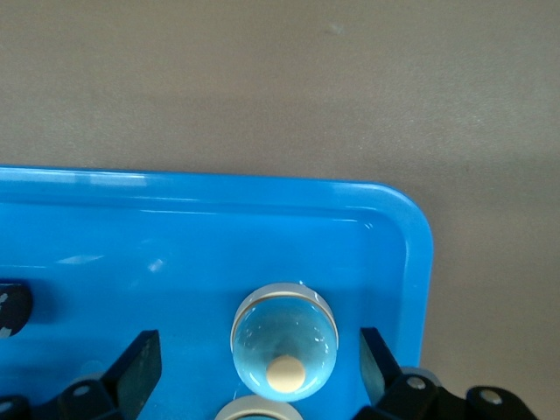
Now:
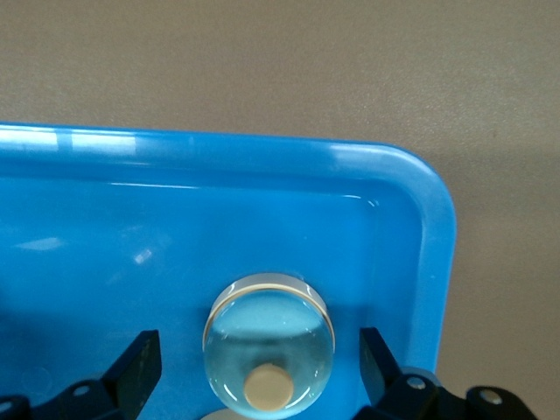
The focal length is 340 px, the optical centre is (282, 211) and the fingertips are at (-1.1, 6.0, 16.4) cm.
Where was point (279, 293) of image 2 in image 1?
[292, 299]
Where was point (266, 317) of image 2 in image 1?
[282, 318]
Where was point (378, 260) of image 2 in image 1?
[372, 271]
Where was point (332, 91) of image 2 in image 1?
[333, 136]
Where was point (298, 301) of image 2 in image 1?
[308, 305]
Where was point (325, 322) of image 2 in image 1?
[329, 322]
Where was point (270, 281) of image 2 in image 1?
[285, 289]
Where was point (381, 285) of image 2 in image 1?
[375, 292]
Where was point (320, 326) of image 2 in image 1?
[326, 326]
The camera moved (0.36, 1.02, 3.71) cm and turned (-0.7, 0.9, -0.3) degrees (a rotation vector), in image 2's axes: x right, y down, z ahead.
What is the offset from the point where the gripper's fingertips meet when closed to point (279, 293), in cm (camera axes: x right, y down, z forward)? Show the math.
Same point in image 1: (292, 299)
Lens distortion: small
Corrected for the turn = (292, 299) rotated by (0.7, -0.9, 0.3) degrees = (286, 295)
Shift in x = 286 - 279 = 7 px, too small to triangulate
Depth by eye ≈ 14.9 cm
Right of the camera = (x - centre x) · depth / focal length = (279 - 282) · 14.9 / 340 = -0.1 cm
Down from the camera = (y - centre y) · depth / focal length = (293 - 211) · 14.9 / 340 = 3.6 cm
Offset = (right, down, depth) - fingertips = (-0.1, 3.6, 14.9) - (-1.1, 6.0, 16.4) = (1.0, -2.4, -1.5) cm
Between the fingers? no
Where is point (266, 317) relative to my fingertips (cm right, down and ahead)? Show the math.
Same point in image 1: (282, 318)
Lens distortion: small
Corrected for the turn = (282, 318) rotated by (0.7, -0.9, 0.3) degrees = (276, 313)
Shift in x = 276 - 266 = 10 px
Pixels from centre = 276 - 282 = -6 px
Depth = (focal length · move right - pixels from centre · move ahead) / shift = (340 · 0.36 - (-6) · 3.71) / 10 = (122.4 - (-22.26)) / 10 = 144.66 / 10 = 14.5 cm
Right of the camera = (x - centre x) · depth / focal length = (266 - 282) · 14.5 / 340 = -0.7 cm
Down from the camera = (y - centre y) · depth / focal length = (317 - 211) · 14.5 / 340 = 4.5 cm
Offset = (right, down, depth) - fingertips = (-0.7, 4.5, 14.5) - (-1.1, 6.0, 16.4) = (0.4, -1.5, -1.9) cm
Between the fingers? maybe
